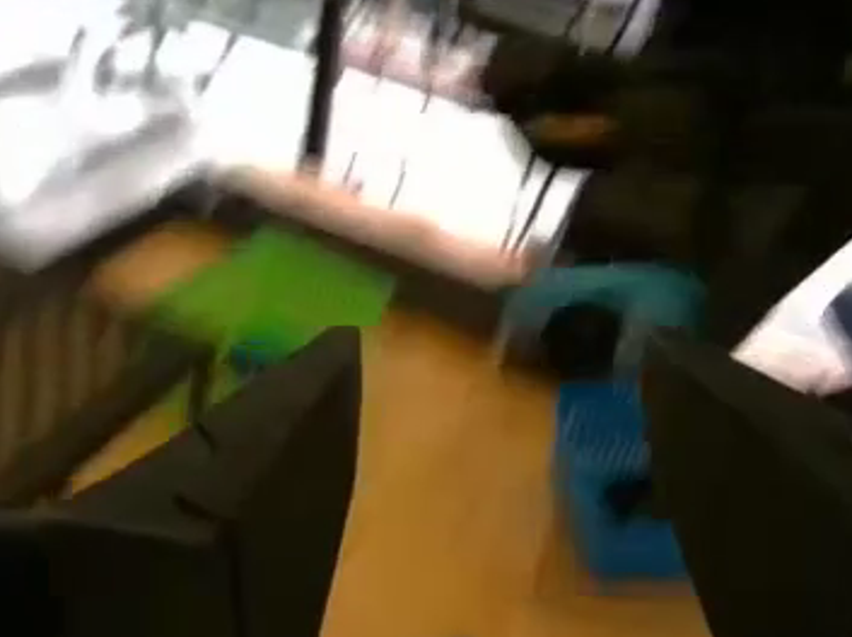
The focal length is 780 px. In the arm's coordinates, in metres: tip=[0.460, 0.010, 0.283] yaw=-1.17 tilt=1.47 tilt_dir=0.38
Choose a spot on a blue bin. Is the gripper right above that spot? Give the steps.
Blue bin: pixel (626, 546)
Spot straight below the gripper: below the image
Error right in the image ≈ 0.150 m
Error up in the image ≈ 0.207 m
Image right, in the arm's axes = (cos(yaw), sin(yaw)) = (cos(-1.17), sin(-1.17)) = (0.390, -0.921)
Image up, in the arm's axes = (-sin(yaw), cos(yaw)) = (0.921, 0.390)
Move = error right · image right + error up · image up = 0.150 · (0.390, -0.921) + 0.207 · (0.921, 0.390) = (0.249, -0.057) m
Target = tip + move = (0.460, 0.010) + (0.249, -0.057) = (0.709, -0.047) m
Distance to move = √(0.249² + (-0.057)²) = 0.255 m
Lined up (within 0.02 m)? 0.255 ≥ 0.02, so no
